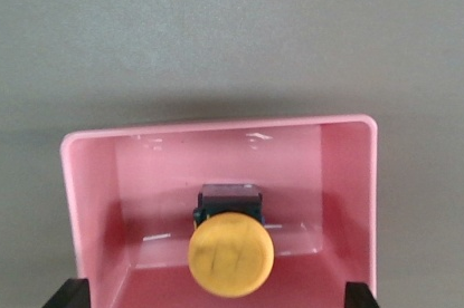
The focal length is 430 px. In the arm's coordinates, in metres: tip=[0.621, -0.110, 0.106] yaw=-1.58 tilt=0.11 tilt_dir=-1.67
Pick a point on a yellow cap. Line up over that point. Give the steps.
Yellow cap: at (230, 251)
Spot straight below the gripper: (218, 261)
Error right in the picture ≈ 0.006 m
Error up in the picture ≈ 0.004 m
Picture right, in the arm's axes = (cos(yaw), sin(yaw)) = (cos(-1.58), sin(-1.58)) = (-0.009, -1.000)
Picture up, in the arm's axes = (-sin(yaw), cos(yaw)) = (1.000, -0.009)
Move = error right × picture right + error up × picture up = 0.006 × (-0.009, -1.000) + 0.004 × (1.000, -0.009) = (0.004, -0.006) m
Goal = tip + move = (0.621, -0.110) + (0.004, -0.006) = (0.625, -0.116) m
Length of the move = √(0.004² + (-0.006)²) = 0.007 m
Already lined up (within 0.02 m)? 0.007 < 0.02, so yes
